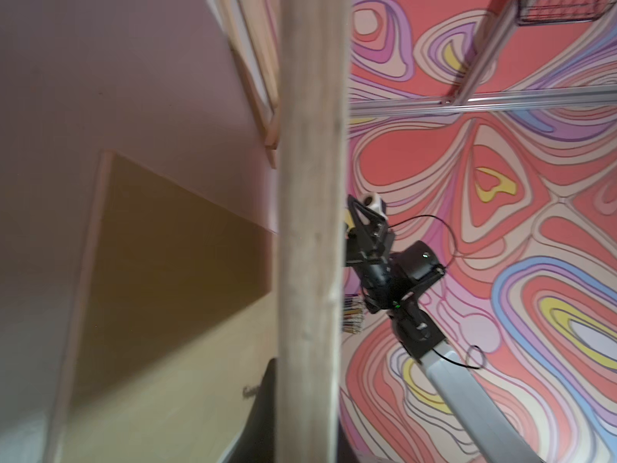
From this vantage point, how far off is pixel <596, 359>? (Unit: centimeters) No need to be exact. 64
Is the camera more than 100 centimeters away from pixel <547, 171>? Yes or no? no
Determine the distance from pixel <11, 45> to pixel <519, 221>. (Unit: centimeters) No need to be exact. 91
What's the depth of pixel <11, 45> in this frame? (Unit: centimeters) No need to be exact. 11
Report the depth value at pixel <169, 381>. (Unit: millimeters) 230
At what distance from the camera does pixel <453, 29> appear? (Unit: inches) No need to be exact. 23
